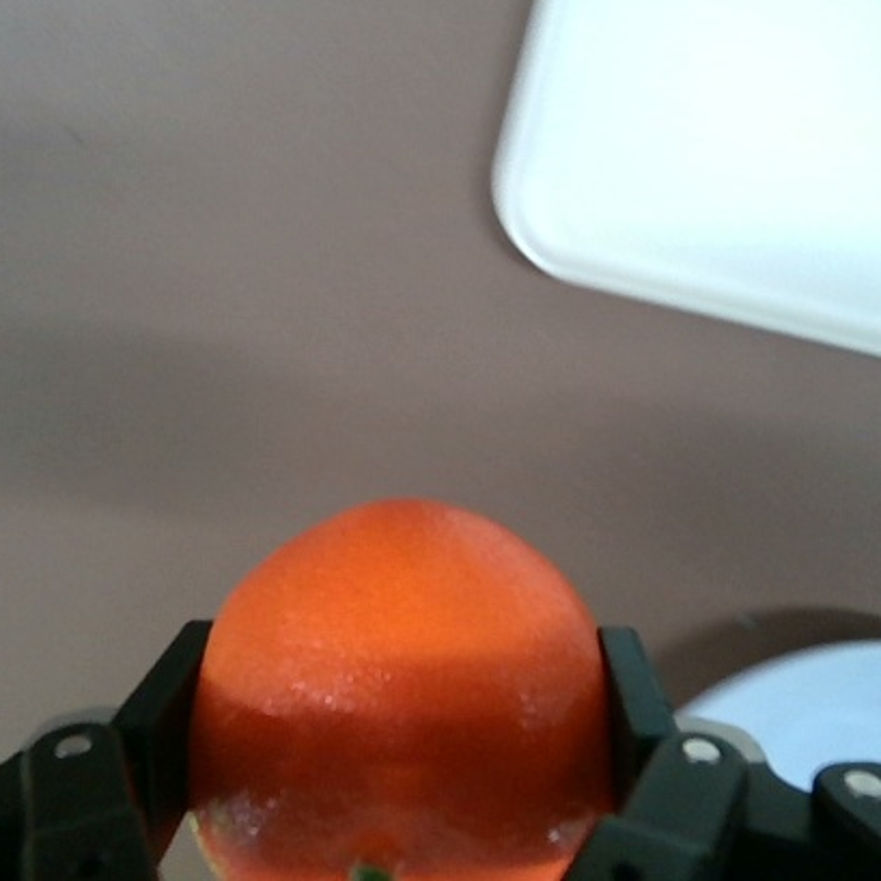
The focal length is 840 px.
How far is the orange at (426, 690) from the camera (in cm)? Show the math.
Physical span ~ 6.5 cm
Edge pixels: (197, 690), (604, 690)
Span in the image = 604 - 197 = 407 px
Depth = focal length * physical span / span in the image = 840 * 6.5 / 407 = 13.4 cm
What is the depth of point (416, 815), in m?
0.120
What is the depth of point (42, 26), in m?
0.294
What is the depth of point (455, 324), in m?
0.329
